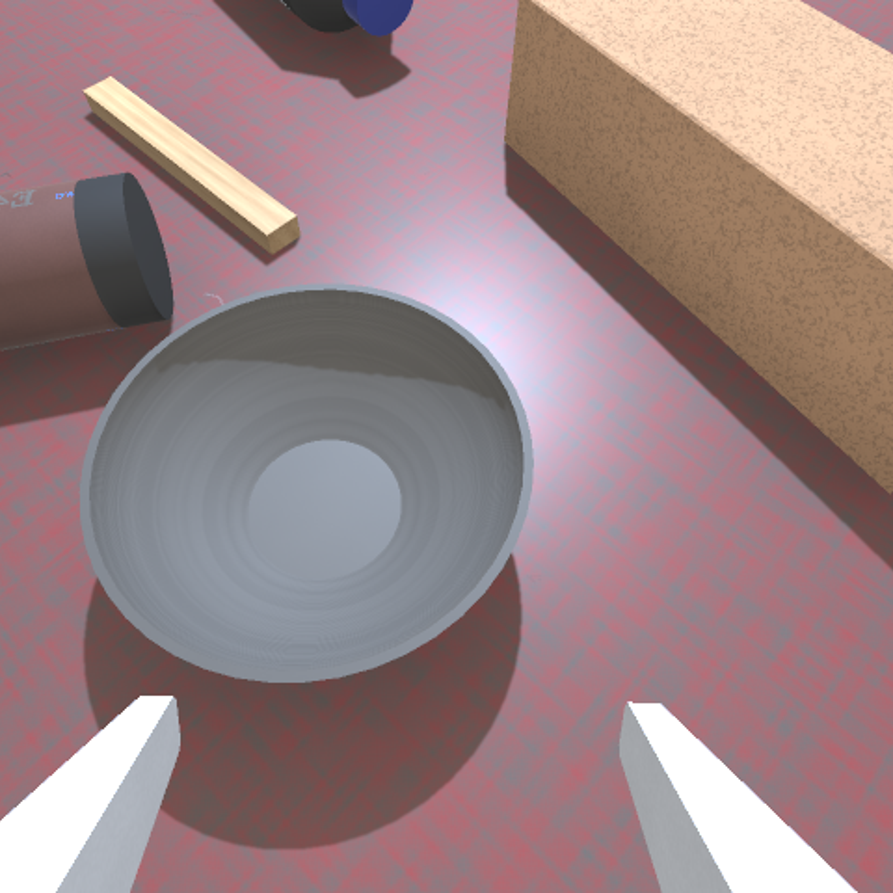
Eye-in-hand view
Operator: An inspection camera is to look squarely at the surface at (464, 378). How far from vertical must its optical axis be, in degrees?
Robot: 55
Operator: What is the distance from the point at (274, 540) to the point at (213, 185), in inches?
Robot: 6
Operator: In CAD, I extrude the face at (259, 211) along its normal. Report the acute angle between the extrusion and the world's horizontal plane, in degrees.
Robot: 90
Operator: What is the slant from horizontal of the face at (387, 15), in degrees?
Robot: 90
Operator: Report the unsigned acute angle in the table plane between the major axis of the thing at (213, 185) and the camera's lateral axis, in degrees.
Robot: 44
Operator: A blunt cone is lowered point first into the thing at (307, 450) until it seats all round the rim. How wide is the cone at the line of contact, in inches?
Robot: 4
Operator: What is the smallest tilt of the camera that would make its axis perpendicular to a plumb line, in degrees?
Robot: 60
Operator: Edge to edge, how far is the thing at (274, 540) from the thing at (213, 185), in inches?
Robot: 2
